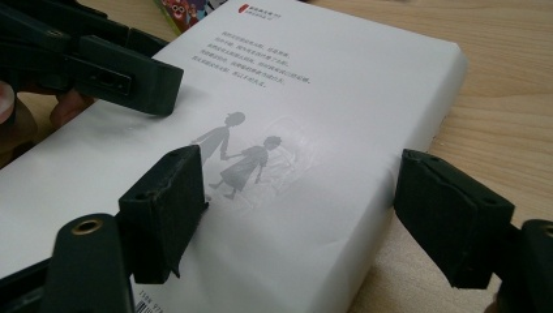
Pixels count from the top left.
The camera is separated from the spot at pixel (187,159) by eight centimetres.
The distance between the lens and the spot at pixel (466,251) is six centimetres.
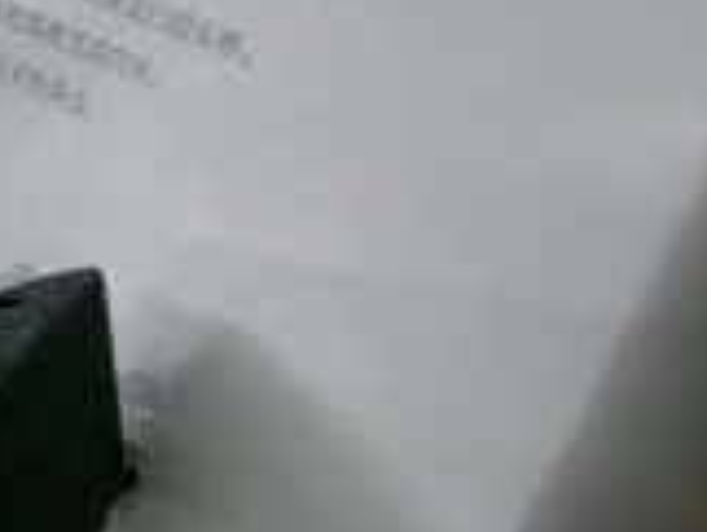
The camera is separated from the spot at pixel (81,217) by eleven centimetres.
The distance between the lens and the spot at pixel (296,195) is ten centimetres.
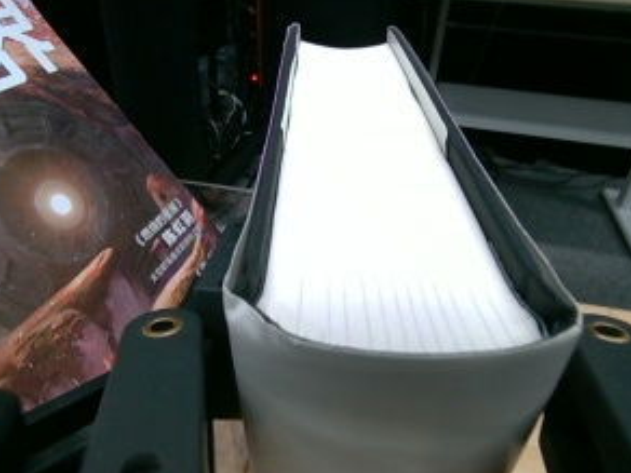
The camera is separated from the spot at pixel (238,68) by one hundred seventy-eight centimetres.
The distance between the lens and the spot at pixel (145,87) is one hundred thirty-three centimetres.
